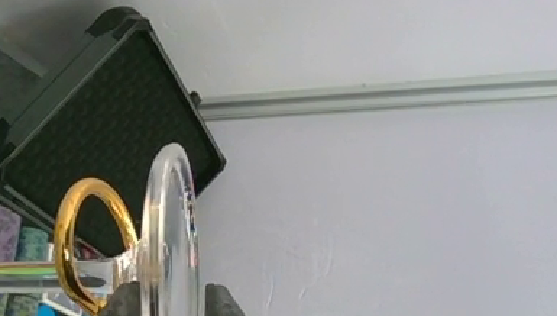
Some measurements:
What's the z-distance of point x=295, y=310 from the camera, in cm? Roughly 85.2 cm
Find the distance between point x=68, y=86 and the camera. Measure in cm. Roughly 56.2 cm
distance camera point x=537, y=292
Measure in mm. Roughly 810 mm
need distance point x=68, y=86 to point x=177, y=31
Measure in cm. Roughly 18.0 cm
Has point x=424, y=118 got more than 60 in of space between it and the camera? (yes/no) No
